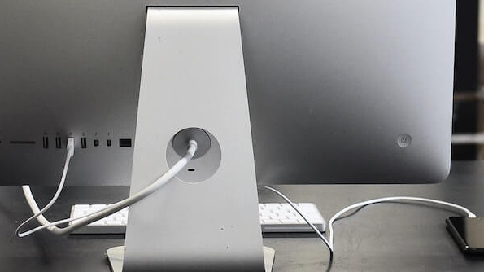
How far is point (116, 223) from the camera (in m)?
1.173
